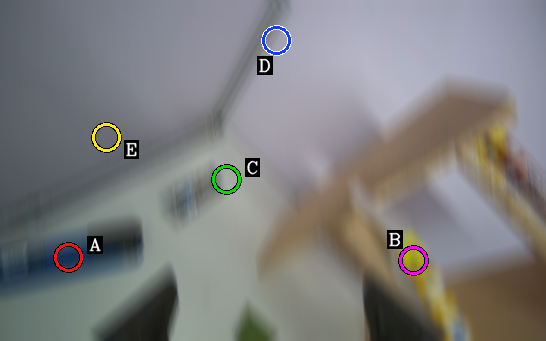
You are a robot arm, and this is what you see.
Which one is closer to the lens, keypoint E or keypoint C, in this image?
keypoint E

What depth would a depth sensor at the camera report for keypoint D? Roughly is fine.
56 cm

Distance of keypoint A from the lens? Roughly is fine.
25 cm

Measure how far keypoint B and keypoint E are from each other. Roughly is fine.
47 cm

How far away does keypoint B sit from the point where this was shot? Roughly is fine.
12 cm

